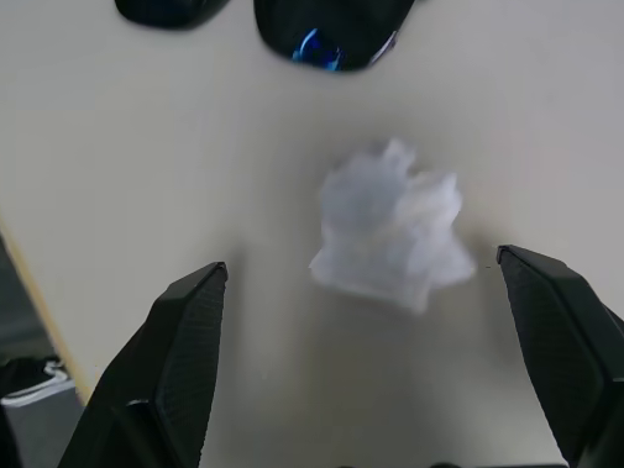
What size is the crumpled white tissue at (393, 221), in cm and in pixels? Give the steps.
Real size ≈ 4.8 cm
Endpoints: (321, 200), (459, 241)
Apparent size = √((459 − 321)² + (241 − 200)²) = 144 px
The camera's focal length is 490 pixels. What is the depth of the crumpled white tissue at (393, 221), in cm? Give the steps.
Depth = focal length × real size / apparent size = 490 × 4.8 / 144 = 16.3 cm
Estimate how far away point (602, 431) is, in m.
0.081
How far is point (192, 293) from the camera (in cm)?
10.6
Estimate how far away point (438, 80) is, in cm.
17.6
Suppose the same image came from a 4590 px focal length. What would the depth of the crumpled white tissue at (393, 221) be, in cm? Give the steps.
Depth = focal length × real size / apparent size = 4590 × 4.8 / 144 = 153.0 cm
